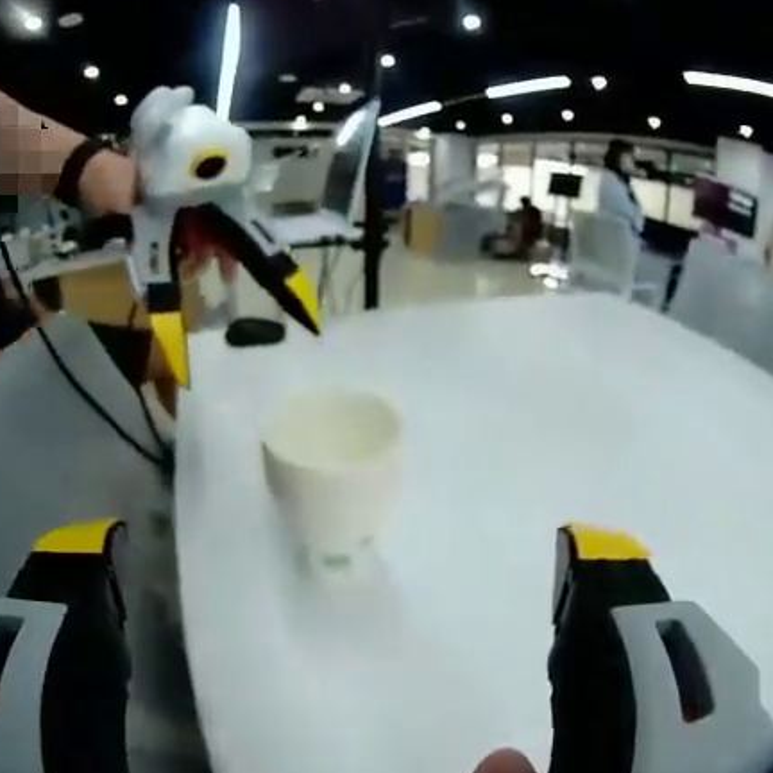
Q1. Filling the blank in 'the black wristband is to the ___ of the white paper cup', which word makes it false, left or right? Format: JSON
A1. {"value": "right"}

Q2. When pixel columns are numbered from the right, which object has the smaller column index, the white paper cup or the black wristband? Format: JSON
A2. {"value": "the white paper cup"}

Q3. If the picture loses rows of pixels from its top, does the black wristband outlast the white paper cup? Format: JSON
A3. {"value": "no"}

